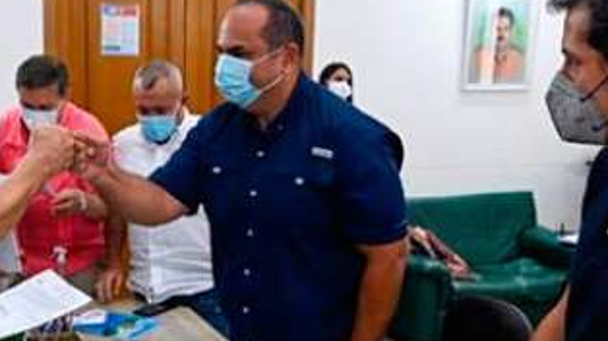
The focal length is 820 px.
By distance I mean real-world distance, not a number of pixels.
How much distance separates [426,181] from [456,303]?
9.56 ft

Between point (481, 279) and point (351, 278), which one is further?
point (481, 279)

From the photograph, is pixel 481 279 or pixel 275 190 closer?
pixel 275 190

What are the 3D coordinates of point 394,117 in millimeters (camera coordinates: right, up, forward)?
(554, 330, 5329)

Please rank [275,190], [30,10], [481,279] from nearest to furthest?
1. [275,190]
2. [30,10]
3. [481,279]

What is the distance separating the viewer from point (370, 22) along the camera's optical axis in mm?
5184

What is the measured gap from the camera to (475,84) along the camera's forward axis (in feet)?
18.2

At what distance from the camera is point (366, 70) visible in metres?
5.22

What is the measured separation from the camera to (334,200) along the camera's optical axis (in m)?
1.91

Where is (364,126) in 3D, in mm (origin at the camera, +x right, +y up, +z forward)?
(137, 99, 1952)

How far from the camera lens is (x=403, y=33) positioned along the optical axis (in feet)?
17.3

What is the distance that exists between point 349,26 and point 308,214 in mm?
3379

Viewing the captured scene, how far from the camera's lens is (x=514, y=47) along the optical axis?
18.5 feet

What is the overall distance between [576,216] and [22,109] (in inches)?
169

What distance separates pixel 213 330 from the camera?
2304 millimetres

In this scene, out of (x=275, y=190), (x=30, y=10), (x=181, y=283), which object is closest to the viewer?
(x=275, y=190)

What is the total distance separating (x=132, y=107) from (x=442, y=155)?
6.95 ft

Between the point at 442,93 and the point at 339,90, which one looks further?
the point at 442,93

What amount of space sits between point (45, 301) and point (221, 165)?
0.54 meters

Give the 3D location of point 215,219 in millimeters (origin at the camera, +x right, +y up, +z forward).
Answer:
(-219, -122, 2002)

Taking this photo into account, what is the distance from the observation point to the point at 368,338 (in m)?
1.96

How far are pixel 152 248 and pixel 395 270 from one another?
1.06 meters

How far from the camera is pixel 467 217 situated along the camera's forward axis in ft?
17.5
